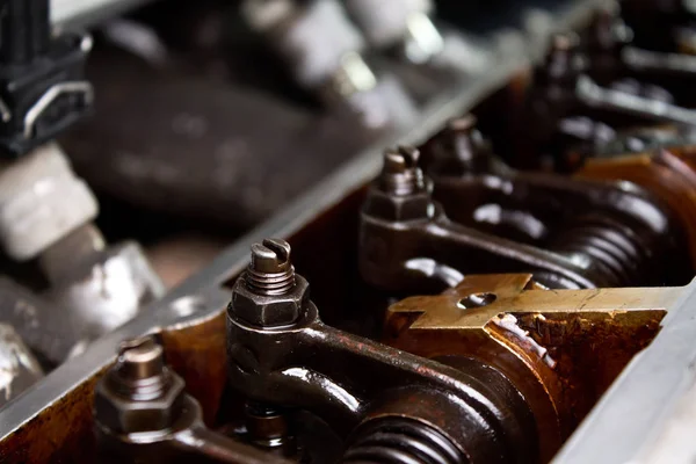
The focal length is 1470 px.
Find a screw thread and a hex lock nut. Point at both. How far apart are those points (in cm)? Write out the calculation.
Screw thread: pixel (270, 268), depth ≈ 26.5 cm
Hex lock nut: pixel (138, 410), depth ≈ 24.7 cm
Gap across the image ≈ 3.2 cm
Depth gap = 26.5 - 24.7 = 1.8 cm
Straight-line distance = √(gap across the image² + depth gap²) = √(3.2² + 1.8²) = 3.7 cm
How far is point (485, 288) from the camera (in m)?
0.289
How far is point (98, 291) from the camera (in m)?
0.340
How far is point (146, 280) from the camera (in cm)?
35.1
